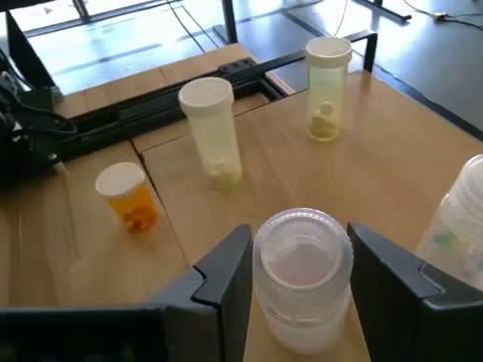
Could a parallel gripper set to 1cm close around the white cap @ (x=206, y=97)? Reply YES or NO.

NO

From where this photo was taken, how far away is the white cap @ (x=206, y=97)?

I'd say 16cm.

